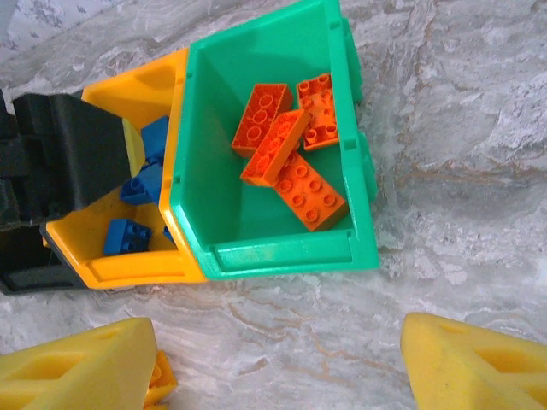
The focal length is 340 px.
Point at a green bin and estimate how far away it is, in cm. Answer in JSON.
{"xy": [242, 231], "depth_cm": 27.2}
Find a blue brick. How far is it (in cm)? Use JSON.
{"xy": [128, 237], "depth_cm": 28.9}
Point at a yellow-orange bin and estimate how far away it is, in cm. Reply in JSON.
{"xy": [147, 93], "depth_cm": 30.2}
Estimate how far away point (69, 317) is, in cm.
32.8
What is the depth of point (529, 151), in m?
0.211
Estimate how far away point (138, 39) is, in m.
0.452
